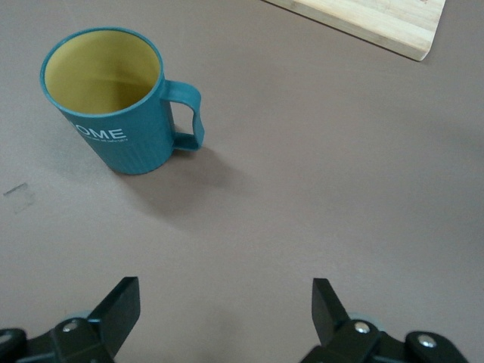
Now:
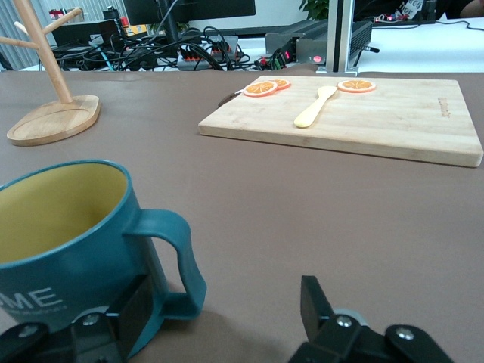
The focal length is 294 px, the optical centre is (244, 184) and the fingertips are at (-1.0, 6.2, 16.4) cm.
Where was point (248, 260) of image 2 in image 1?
[232, 114]
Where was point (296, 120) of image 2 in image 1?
out of view
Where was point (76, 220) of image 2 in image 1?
[108, 73]
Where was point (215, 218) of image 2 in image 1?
[206, 75]
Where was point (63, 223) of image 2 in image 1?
[99, 75]
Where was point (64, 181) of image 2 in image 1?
[98, 43]
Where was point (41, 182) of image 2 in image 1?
[82, 42]
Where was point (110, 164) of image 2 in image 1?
[138, 36]
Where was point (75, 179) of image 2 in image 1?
[106, 42]
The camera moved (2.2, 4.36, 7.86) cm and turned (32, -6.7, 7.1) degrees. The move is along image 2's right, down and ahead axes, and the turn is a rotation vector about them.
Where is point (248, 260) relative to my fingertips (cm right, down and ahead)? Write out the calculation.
Match in image 1: (232, 114)
Lens distortion: small
Without the rotation = (232, 114) rotated by (-32, 6.7, -7.1) degrees = (269, 283)
Parallax in y = 283 - 260 = 23 px
Pixels from centre = 283 - 184 = 99 px
Depth = (focal length * move down - pixels from centre * move ahead) / parallax = (294 * 4.36 - 99 * 7.86) / 23 = (1281.84 - 778.14) / 23 = 503.7 / 23 = 21.9 cm
Right of the camera = (x - centre x) * depth / focal length = (248 - 244) * 21.9 / 294 = 0.3 cm
Down from the camera = (y - centre y) * depth / focal length = (260 - 184) * 21.9 / 294 = 5.7 cm
Offset = (right, down, depth) - fingertips = (0.3, 5.7, 21.9) - (-1.0, 6.2, 16.4) = (1.3, -0.5, 5.5) cm
Between the fingers? no
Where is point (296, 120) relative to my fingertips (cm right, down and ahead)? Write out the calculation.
Match in image 1: out of view, so can't triangulate
Depth by eye ≈ 37.1 cm
Right of the camera = (x - centre x) * depth / focal length = (296 - 244) * 37.1 / 294 = 6.6 cm
Down from the camera = (y - centre y) * depth / focal length = (120 - 184) * 37.1 / 294 = -8.1 cm
Offset = (right, down, depth) - fingertips = (6.6, -8.1, 37.1) - (-1.0, 6.2, 16.4) = (7.6, -14.3, 20.7) cm
Between the fingers? no
